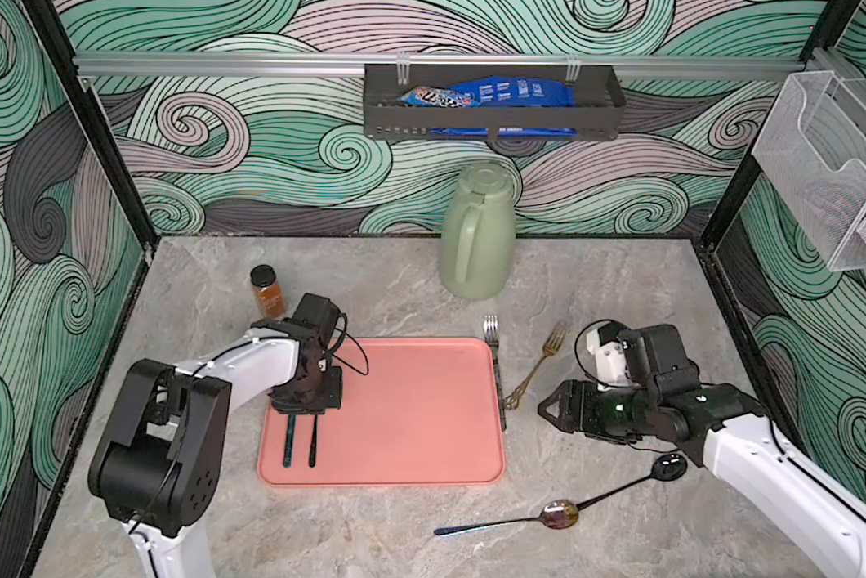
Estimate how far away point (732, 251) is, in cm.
122.1
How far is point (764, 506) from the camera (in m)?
0.53
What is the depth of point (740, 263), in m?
1.19
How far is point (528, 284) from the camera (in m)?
1.16
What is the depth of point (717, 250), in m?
1.28
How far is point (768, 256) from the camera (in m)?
1.10
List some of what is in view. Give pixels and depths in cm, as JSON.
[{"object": "iridescent gold spoon", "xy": [559, 514], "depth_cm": 84.9}, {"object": "green plastic pitcher", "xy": [476, 256], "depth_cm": 102.8}]
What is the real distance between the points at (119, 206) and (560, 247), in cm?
89.3
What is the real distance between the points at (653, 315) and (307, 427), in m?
0.67
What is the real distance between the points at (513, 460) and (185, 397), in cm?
55.8
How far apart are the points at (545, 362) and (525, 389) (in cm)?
7.1
